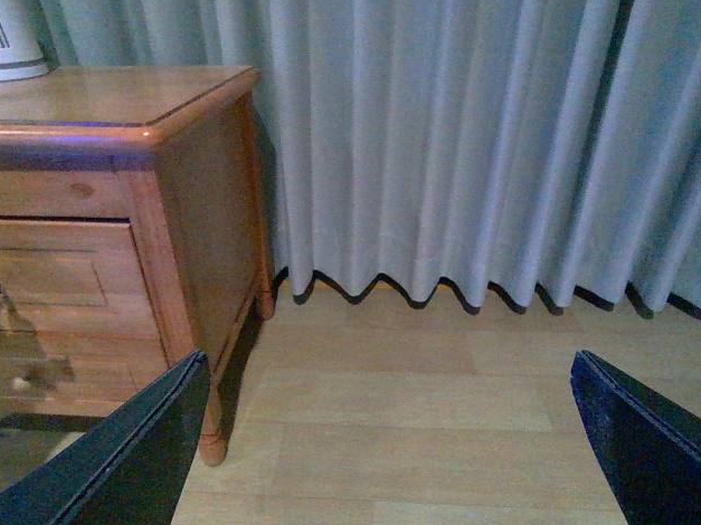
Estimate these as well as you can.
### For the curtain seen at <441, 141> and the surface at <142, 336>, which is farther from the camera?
Looks like the curtain seen at <441, 141>.

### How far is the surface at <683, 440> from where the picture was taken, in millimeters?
It's roughly 71mm from the lens.

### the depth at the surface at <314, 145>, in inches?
It's 34in away.

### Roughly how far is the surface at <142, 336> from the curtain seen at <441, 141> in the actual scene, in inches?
Straight line: 23in.

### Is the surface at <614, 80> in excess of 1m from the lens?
no

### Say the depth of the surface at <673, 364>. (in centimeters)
Maybe 87cm.

